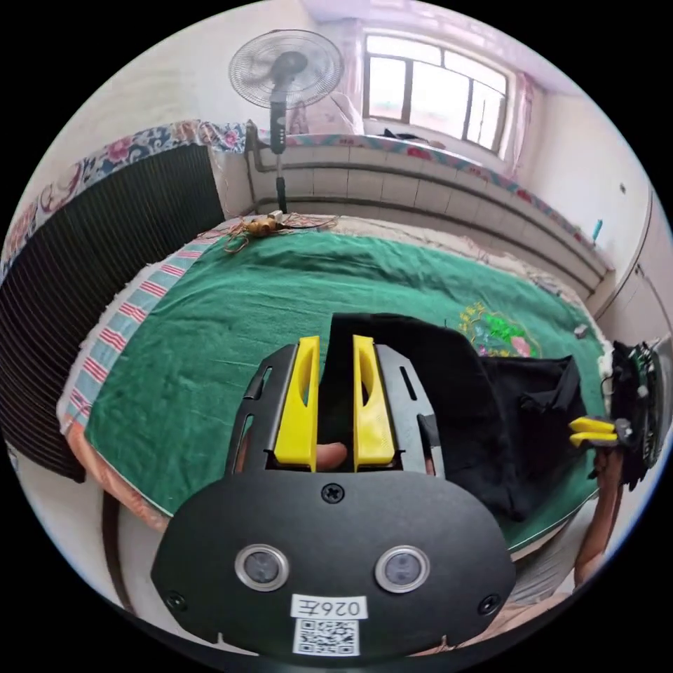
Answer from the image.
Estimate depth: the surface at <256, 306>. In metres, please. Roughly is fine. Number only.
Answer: 0.39
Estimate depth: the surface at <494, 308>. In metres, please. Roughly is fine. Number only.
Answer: 0.42
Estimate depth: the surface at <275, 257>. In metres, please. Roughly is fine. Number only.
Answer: 0.49
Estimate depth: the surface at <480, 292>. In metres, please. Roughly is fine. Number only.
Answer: 0.45
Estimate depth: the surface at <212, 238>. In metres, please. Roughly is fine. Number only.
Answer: 0.58
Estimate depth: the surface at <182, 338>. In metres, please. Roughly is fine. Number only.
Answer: 0.34
